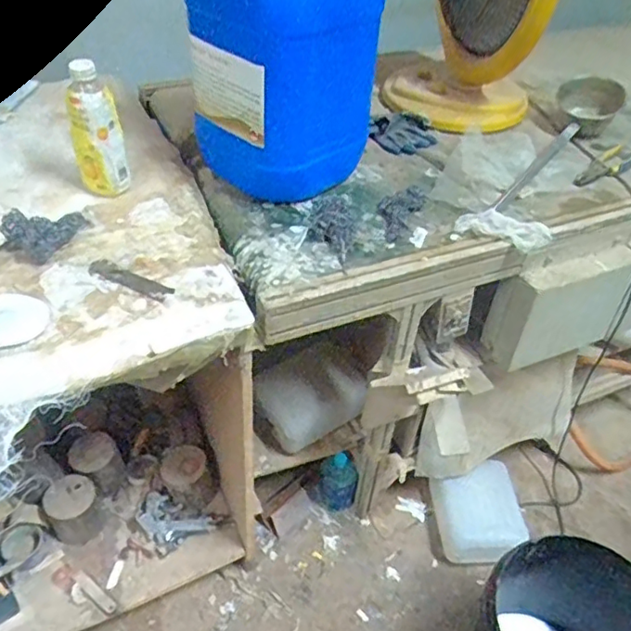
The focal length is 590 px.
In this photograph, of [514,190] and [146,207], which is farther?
[514,190]

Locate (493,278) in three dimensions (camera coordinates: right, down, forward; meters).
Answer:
(0.328, -0.068, 1.098)

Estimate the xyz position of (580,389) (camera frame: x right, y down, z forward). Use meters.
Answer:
(0.748, 0.208, 1.680)

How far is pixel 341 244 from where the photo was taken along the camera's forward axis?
1.001 meters

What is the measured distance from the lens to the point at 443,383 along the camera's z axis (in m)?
1.045

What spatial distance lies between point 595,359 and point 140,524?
4.129ft

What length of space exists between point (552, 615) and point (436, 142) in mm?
1060

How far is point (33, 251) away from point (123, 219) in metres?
0.163

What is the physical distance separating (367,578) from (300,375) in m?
0.520

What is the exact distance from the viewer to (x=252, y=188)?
3.629 feet

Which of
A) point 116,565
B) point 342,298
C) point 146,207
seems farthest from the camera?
point 116,565

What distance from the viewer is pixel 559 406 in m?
1.538

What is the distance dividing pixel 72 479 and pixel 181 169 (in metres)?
0.731

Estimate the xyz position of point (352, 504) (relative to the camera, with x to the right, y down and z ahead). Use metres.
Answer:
(0.096, 0.492, 1.550)

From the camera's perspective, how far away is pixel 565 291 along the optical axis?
1.143m

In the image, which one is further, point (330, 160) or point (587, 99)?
point (587, 99)

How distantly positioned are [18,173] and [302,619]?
1.122m

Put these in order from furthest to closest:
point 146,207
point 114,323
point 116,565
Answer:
point 116,565
point 146,207
point 114,323

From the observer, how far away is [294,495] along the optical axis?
1.548 metres

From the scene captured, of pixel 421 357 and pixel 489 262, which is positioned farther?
pixel 421 357

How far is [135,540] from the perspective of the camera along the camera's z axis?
4.504ft

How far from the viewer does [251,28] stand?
3.062 ft

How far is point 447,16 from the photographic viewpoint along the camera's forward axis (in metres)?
1.363
